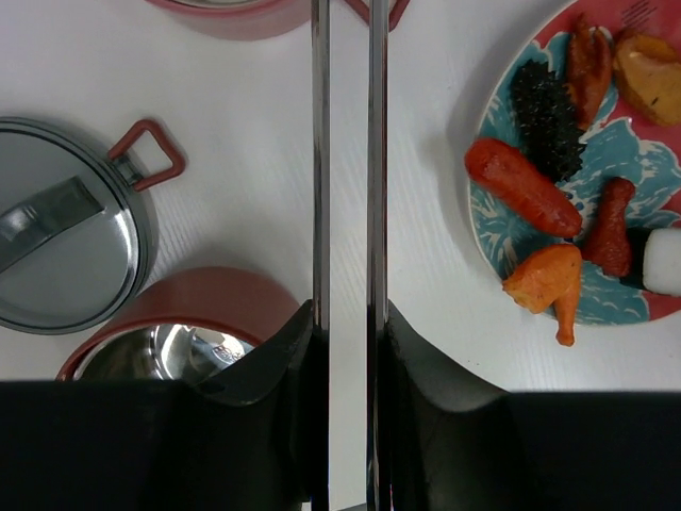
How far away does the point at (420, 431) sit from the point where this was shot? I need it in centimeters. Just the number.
6.2
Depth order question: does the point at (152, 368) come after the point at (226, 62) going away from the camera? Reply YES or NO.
YES
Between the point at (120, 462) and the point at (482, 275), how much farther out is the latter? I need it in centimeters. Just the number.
26.5
